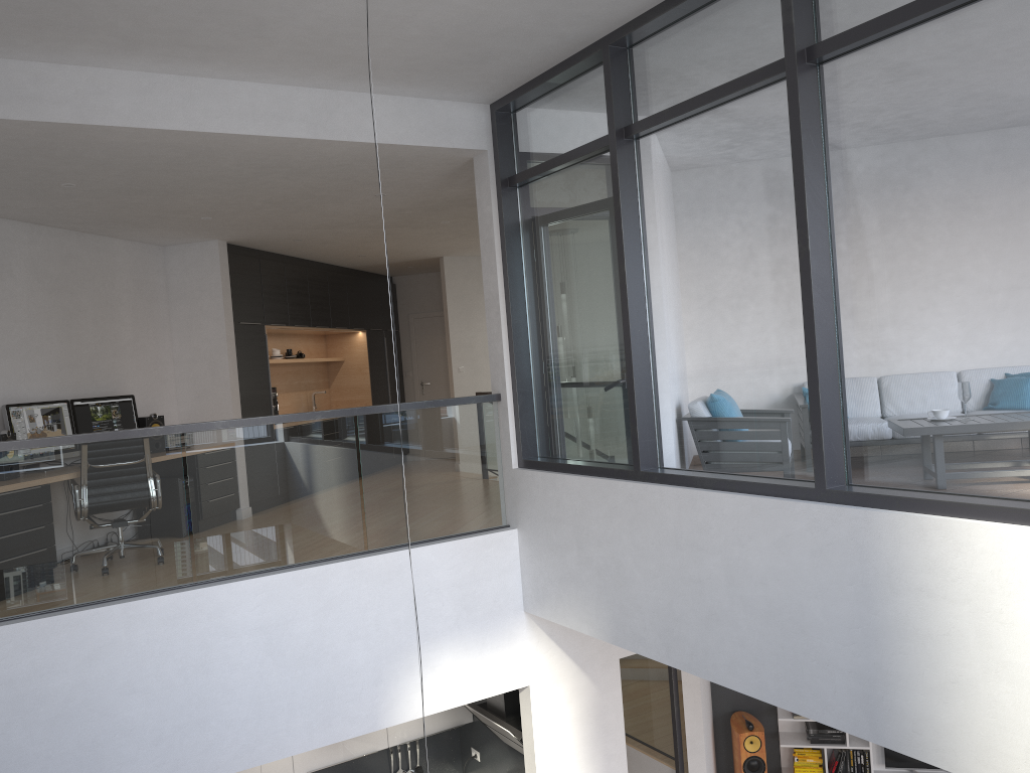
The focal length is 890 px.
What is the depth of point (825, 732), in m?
8.439
